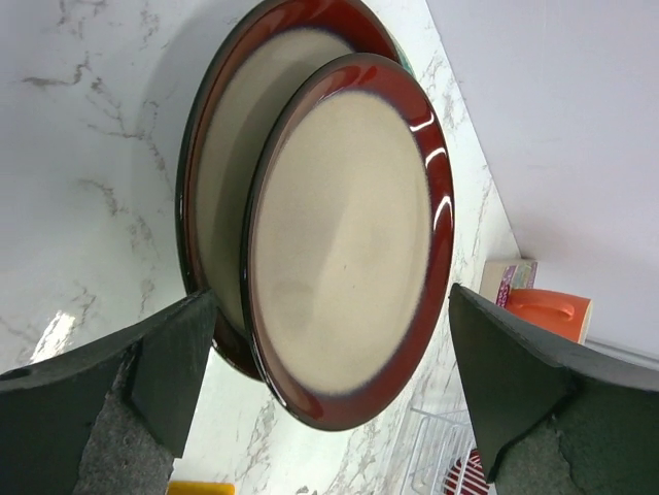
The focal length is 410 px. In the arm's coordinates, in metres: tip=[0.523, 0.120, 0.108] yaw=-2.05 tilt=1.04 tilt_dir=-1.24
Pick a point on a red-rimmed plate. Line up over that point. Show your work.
Red-rimmed plate: pixel (293, 268)
Going straight down, the gripper lands at: (262, 280)
Offset right in the image ≈ 0.021 m
Offset up in the image ≈ 0.001 m
Image right, in the arm's axes = (cos(yaw), sin(yaw)) = (cos(-2.05), sin(-2.05)) = (-0.461, -0.887)
Image up, in the arm's axes = (-sin(yaw), cos(yaw)) = (0.887, -0.461)
Move = offset right · image right + offset up · image up = 0.021 · (-0.461, -0.887) + 0.001 · (0.887, -0.461) = (-0.009, -0.019) m
Target = tip + move = (0.523, 0.120) + (-0.009, -0.019) = (0.514, 0.101) m
Distance to move = √((-0.009)² + (-0.019)²) = 0.021 m
Lined up already (within 0.02 m)? 0.021 ≥ 0.02, so no
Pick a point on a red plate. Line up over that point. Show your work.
Red plate: pixel (369, 72)
Going straight down, the gripper lands at: (262, 280)
Offset right in the image ≈ 0.069 m
Offset up in the image ≈ 0.095 m
Image right, in the arm's axes = (cos(yaw), sin(yaw)) = (cos(-2.05), sin(-2.05)) = (-0.461, -0.887)
Image up, in the arm's axes = (-sin(yaw), cos(yaw)) = (0.887, -0.461)
Move = offset right · image right + offset up · image up = 0.069 · (-0.461, -0.887) + 0.095 · (0.887, -0.461) = (0.052, -0.105) m
Target = tip + move = (0.523, 0.120) + (0.052, -0.105) = (0.575, 0.015) m
Distance to move = √(0.052² + (-0.105)²) = 0.117 m
Lined up already (within 0.02 m)? 0.117 ≥ 0.02, so no
